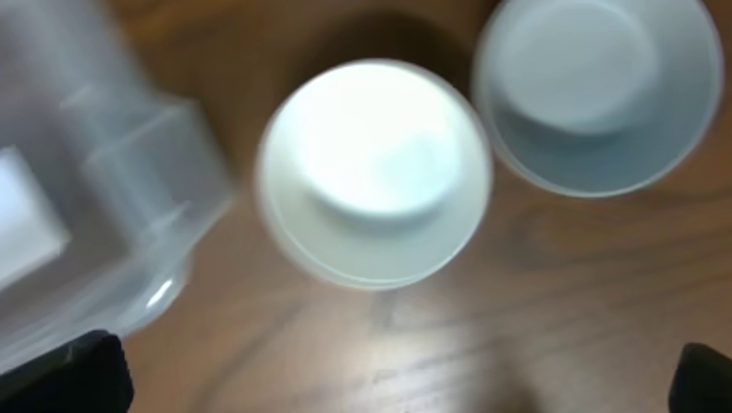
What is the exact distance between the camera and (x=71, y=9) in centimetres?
34.0

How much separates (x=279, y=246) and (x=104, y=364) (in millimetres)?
264

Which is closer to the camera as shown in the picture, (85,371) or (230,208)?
(85,371)

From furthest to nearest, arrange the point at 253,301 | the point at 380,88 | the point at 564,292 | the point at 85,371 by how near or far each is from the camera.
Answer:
the point at 253,301 → the point at 564,292 → the point at 380,88 → the point at 85,371

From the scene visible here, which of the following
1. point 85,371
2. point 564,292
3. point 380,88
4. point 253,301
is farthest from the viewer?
point 253,301

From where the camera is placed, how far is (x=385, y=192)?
34.6 centimetres

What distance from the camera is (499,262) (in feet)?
1.143

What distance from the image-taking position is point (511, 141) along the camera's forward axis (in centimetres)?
32.8

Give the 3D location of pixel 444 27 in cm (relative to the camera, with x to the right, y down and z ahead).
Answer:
(4.6, -10.3, 32.2)

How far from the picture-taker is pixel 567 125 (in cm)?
32.6

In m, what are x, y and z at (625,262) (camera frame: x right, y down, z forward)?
(0.158, 0.034, 0.340)

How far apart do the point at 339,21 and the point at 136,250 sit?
19.3 centimetres

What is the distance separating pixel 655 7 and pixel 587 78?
52 millimetres

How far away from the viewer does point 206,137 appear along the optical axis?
1.150 feet

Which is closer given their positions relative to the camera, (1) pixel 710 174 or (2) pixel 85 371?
(2) pixel 85 371

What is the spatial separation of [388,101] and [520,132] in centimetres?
8.0

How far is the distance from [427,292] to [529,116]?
12.4 centimetres

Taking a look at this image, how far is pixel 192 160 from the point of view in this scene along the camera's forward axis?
0.354m

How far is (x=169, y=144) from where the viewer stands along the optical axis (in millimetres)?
353

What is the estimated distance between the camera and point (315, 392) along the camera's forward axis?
38.0 cm

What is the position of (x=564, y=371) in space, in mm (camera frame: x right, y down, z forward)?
(126, 104, 359)

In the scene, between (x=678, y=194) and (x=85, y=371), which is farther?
(x=678, y=194)

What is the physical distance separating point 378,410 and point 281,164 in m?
0.174
